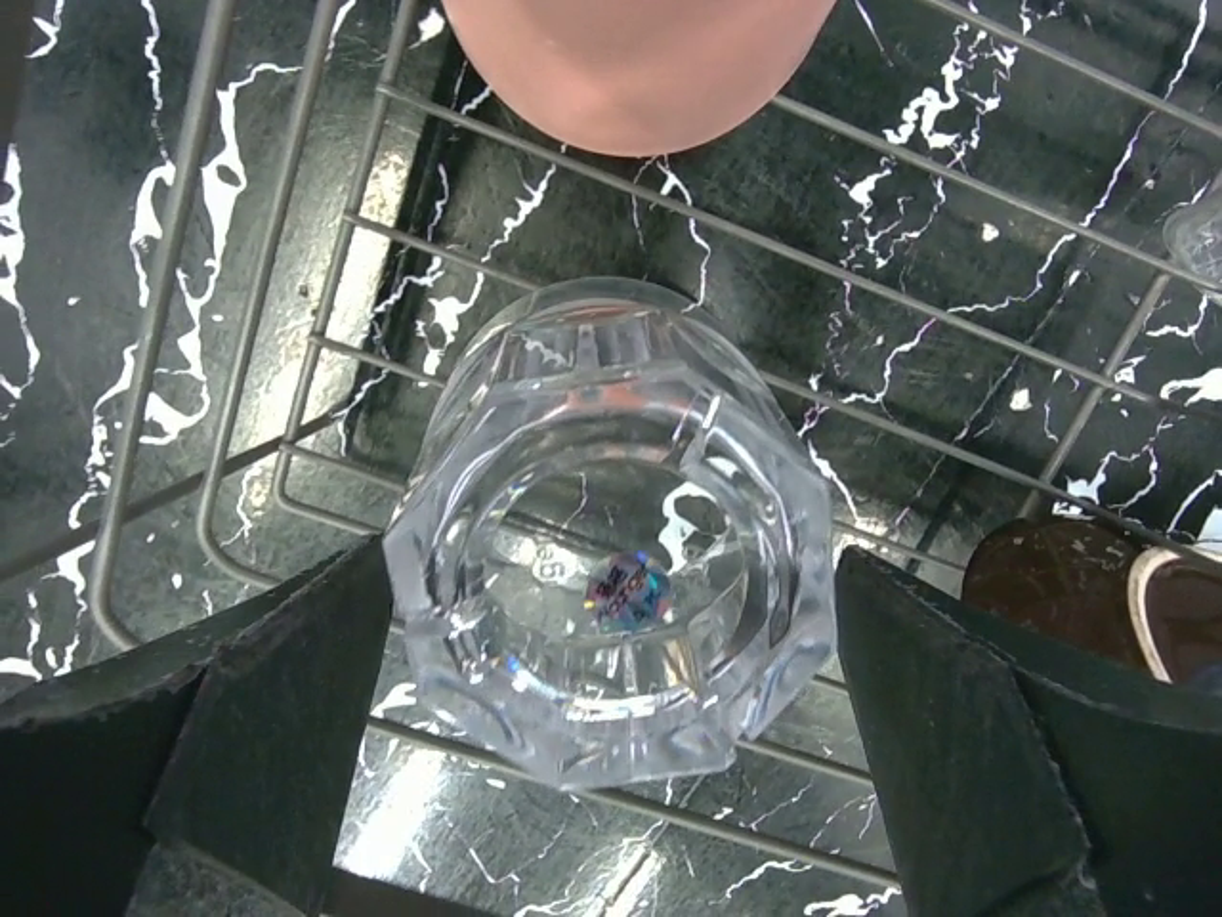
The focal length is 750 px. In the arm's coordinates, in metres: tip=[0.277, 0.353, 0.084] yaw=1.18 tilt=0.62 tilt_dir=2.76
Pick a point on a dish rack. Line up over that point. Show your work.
Dish rack: at (392, 100)
Where the gripper would land: (609, 564)
Error right in the picture ≈ -0.055 m
Error up in the picture ≈ 0.100 m
Picture right, in the arm's axes = (cos(yaw), sin(yaw)) = (cos(1.18), sin(1.18)) = (0.381, 0.925)
Picture up, in the arm's axes = (-sin(yaw), cos(yaw)) = (-0.925, 0.381)
Move = error right * picture right + error up * picture up = -0.055 * (0.381, 0.925) + 0.100 * (-0.925, 0.381) = (-0.113, -0.013) m
Goal = tip + move = (0.277, 0.353) + (-0.113, -0.013) = (0.164, 0.340) m
Distance to move = sqrt((-0.113)^2 + (-0.013)^2) = 0.114 m
Lined up before the move (within 0.02 m)? 0.114 >= 0.02, so no
